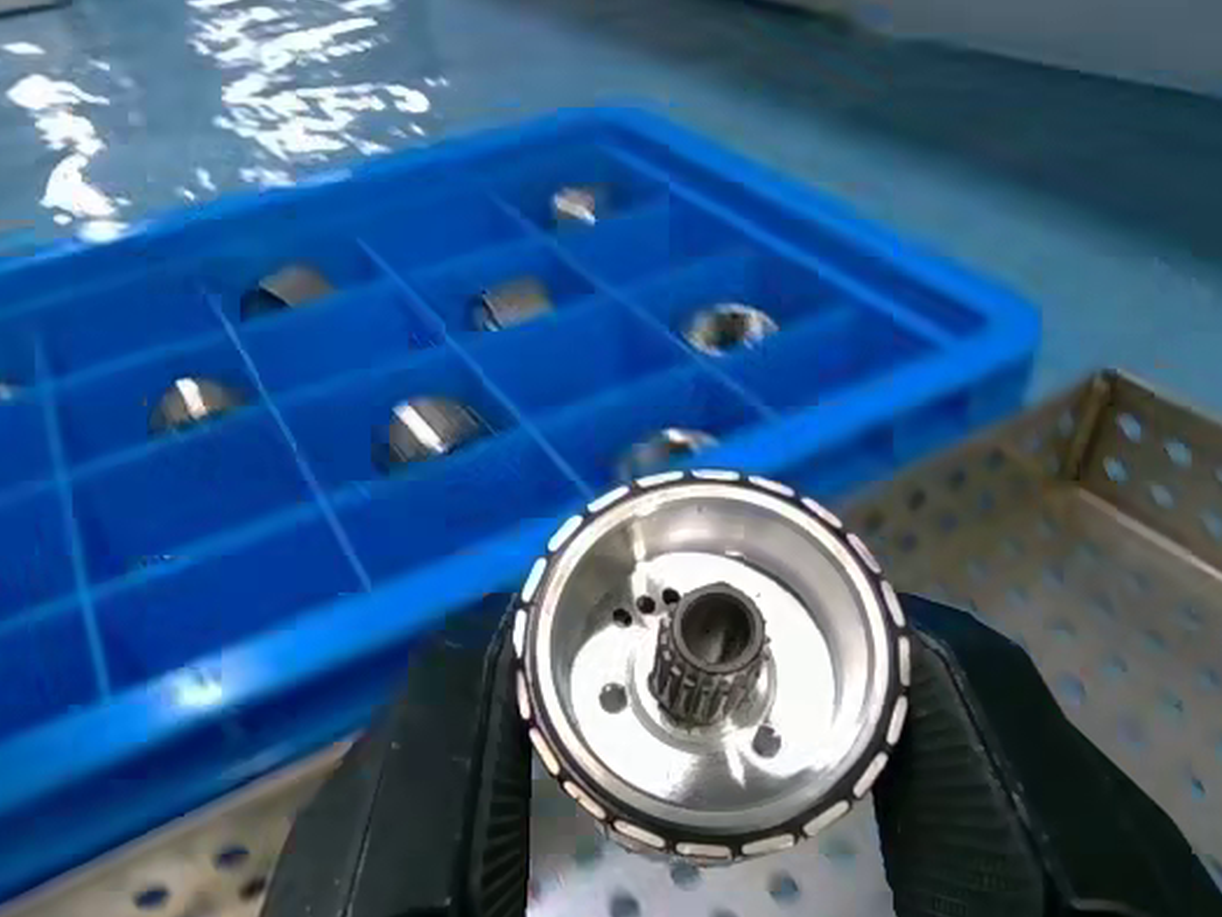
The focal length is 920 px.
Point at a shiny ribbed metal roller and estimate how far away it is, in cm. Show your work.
Location: (712, 640)
Edges: (711, 472), (711, 862)
Size in pixels = 862 - 472 = 390 px
Real size ~ 3.5 cm
Depth = focal length * real size / size in pixels = 920 * 3.5 / 390 = 8.3 cm
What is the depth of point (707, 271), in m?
0.316
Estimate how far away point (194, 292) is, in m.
0.361
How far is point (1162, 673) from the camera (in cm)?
22.9
